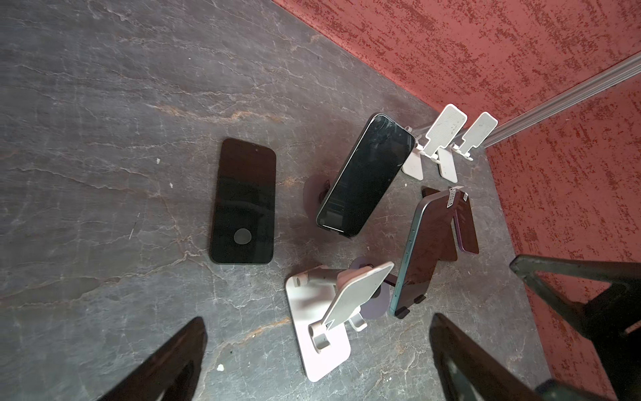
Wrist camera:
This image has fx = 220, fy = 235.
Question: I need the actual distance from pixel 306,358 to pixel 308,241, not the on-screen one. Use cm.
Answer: 13.0

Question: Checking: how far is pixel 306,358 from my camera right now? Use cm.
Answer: 26.0

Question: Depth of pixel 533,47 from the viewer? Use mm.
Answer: 537

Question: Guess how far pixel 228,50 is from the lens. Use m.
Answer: 0.345

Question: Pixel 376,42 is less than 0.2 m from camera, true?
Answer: nope

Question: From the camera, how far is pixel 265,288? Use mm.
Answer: 266

